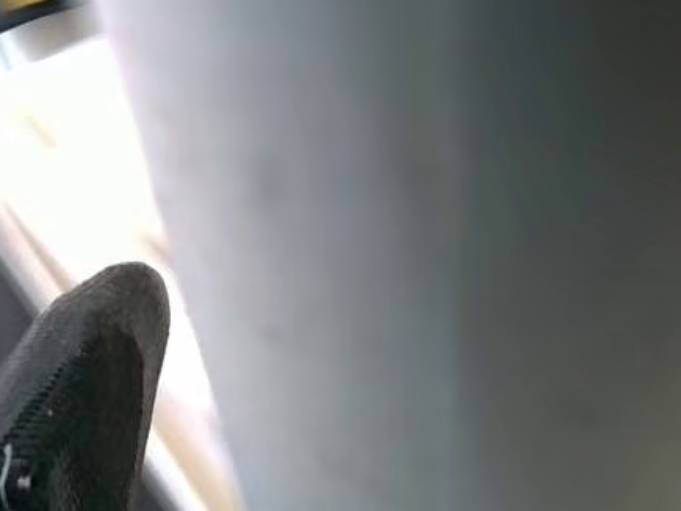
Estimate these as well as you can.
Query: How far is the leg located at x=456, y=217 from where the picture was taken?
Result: Roughly 5.3 cm from the viewpoint.
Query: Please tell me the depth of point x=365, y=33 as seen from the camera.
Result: Its depth is about 4.4 cm.
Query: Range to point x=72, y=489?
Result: About 6.1 cm.
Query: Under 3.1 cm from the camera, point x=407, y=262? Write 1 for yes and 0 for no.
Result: 0
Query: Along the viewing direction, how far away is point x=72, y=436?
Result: The depth is 6.2 cm.
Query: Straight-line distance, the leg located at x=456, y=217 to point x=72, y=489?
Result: Approximately 4.5 cm.
